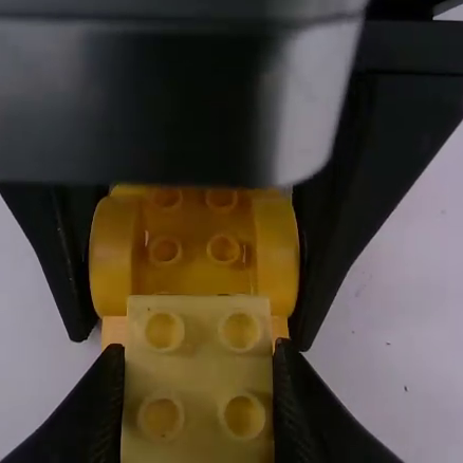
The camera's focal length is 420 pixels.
The yellow plastic block near [198, 378] is at a depth of 8.6 cm.
